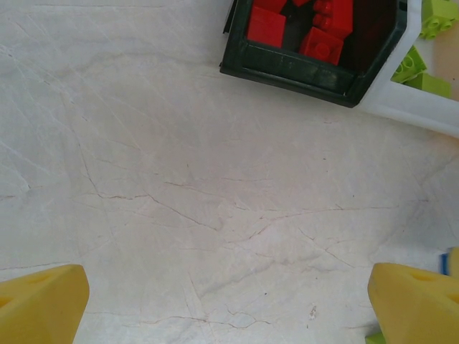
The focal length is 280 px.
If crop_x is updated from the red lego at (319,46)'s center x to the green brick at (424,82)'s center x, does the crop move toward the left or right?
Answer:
Right
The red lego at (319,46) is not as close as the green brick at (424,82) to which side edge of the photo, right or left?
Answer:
Right
